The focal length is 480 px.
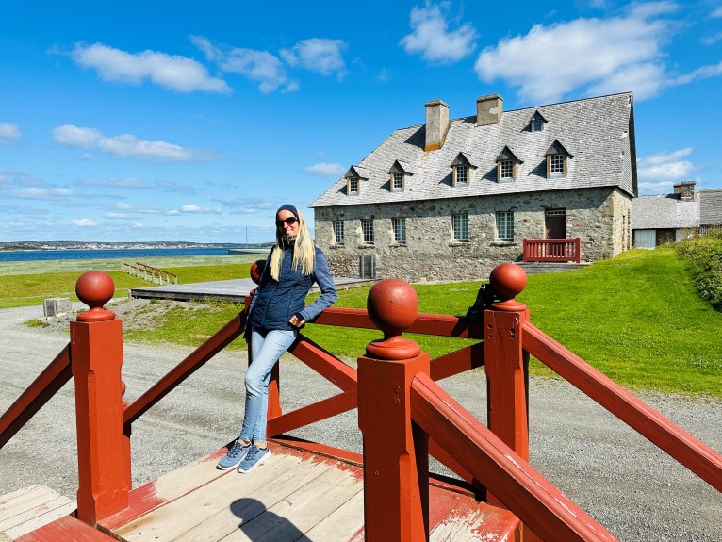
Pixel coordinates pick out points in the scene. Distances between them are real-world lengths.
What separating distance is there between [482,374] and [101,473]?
21.4ft

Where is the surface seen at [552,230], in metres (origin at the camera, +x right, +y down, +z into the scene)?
(9.03, -1.91, 22.52)

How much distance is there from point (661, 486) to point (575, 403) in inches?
89.4

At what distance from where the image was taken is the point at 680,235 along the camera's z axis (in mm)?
35344

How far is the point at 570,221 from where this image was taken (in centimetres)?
2175

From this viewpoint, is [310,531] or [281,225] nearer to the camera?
[310,531]

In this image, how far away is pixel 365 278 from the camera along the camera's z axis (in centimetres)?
2458

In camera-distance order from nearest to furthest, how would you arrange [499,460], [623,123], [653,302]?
[499,460] → [653,302] → [623,123]

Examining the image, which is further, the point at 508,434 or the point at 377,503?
the point at 508,434

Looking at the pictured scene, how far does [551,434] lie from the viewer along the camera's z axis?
5426 mm

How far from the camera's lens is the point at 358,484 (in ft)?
9.48

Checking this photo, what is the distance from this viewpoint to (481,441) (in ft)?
4.39

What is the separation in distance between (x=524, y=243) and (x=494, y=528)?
2114 cm

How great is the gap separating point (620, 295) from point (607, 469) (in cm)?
1023

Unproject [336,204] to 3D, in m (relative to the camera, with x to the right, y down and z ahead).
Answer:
(-1.40, -3.89, 27.77)

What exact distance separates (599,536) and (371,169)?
28.0 meters

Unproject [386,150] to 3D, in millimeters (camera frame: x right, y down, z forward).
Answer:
(1568, -7298, 28922)

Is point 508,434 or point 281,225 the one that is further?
point 281,225

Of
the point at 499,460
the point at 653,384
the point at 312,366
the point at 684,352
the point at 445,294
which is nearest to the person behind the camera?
the point at 499,460

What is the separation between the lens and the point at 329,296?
3303 mm

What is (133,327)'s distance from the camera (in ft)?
45.3

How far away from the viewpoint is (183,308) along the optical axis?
15844 mm

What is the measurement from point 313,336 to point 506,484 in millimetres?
10054
